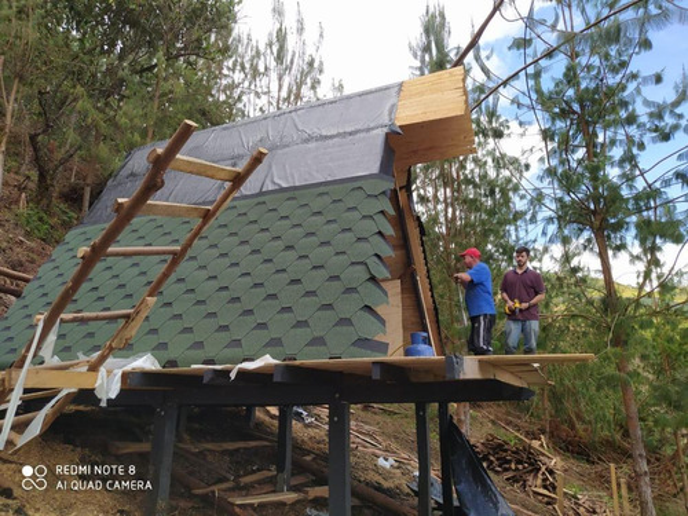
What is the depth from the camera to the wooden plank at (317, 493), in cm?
758.2
